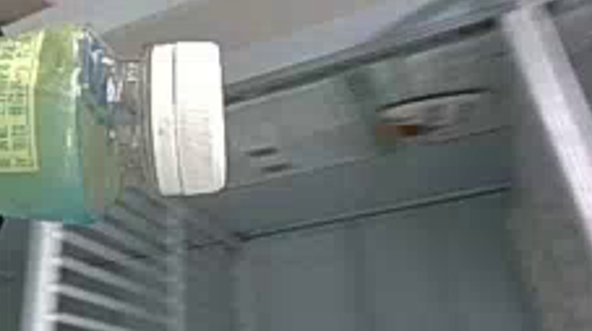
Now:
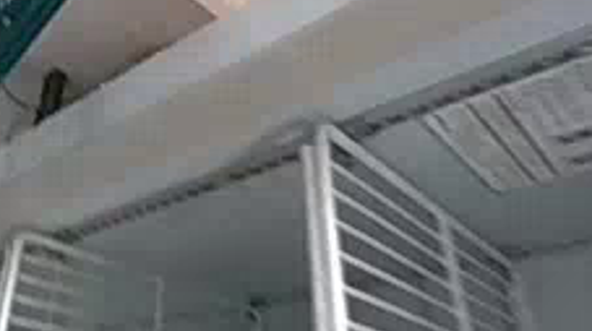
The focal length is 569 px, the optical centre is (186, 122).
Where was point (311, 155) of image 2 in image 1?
hidden
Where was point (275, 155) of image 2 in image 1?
hidden
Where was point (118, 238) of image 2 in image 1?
out of view
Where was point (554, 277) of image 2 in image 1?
[268, 256]
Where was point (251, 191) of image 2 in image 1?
hidden
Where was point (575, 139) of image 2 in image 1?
[261, 155]
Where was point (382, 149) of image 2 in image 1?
hidden
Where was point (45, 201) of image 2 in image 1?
out of view
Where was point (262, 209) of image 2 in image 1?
hidden
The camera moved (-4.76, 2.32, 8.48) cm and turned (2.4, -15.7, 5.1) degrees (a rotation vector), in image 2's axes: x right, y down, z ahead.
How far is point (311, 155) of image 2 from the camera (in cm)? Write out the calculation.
In image 1: hidden, so can't triangulate
Depth ≈ 29.7 cm
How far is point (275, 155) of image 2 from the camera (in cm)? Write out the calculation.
In image 1: hidden, so can't triangulate
Depth ≈ 36.0 cm
